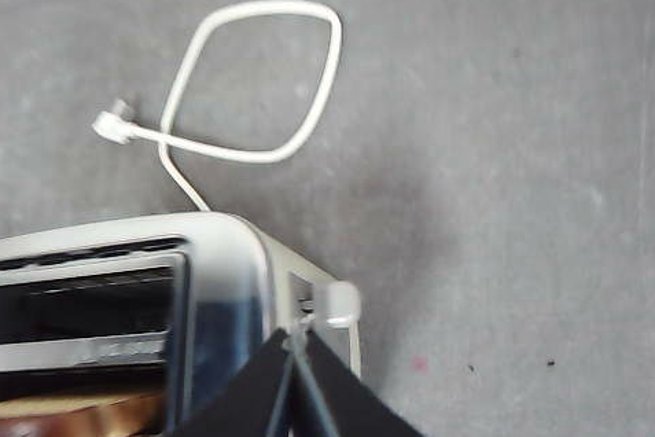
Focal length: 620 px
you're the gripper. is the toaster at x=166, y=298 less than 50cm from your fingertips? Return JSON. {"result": true}
